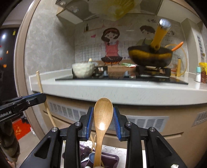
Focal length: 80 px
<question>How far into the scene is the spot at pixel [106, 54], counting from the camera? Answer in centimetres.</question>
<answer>roughly 76.8 cm</answer>
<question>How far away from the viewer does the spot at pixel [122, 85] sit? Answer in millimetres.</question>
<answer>roughly 204 mm</answer>
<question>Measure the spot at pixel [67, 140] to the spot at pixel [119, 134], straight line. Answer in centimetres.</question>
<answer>roughly 5.0 cm</answer>
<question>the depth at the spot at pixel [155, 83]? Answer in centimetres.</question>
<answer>roughly 19.2 cm</answer>
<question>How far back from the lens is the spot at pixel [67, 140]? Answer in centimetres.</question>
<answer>roughly 5.5 cm</answer>
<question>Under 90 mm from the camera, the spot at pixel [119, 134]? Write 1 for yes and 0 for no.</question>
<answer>1</answer>
